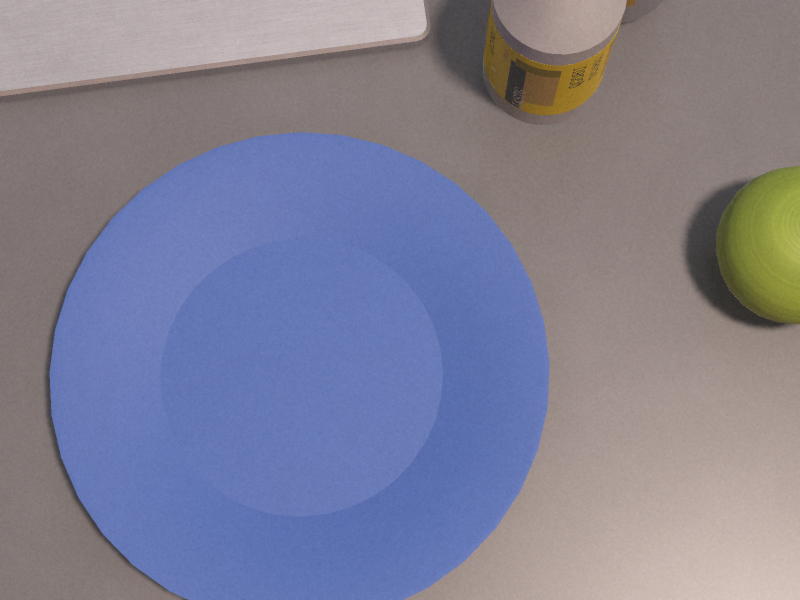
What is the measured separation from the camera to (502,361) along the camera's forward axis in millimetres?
746

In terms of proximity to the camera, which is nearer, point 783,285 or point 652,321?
point 783,285

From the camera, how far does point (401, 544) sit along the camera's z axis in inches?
28.58

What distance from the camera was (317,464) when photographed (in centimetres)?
74.4

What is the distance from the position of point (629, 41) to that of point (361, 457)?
0.264 meters

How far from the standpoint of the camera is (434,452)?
29.24 inches

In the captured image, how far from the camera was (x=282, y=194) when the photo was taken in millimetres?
769

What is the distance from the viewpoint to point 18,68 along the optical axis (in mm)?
785

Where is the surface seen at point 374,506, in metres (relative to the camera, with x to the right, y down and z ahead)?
(-0.013, 0.102, 0.737)

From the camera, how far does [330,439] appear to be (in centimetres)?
74.7

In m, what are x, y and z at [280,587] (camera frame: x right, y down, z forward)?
(-0.057, 0.138, 0.720)

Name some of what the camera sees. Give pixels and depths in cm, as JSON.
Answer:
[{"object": "plate", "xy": [299, 374], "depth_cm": 75.4}]

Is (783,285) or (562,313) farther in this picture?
(562,313)

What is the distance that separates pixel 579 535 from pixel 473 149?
0.207m

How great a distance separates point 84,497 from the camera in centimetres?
72.6

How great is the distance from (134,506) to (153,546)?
0.072ft

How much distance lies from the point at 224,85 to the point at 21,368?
0.597ft

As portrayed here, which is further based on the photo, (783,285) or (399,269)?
(399,269)
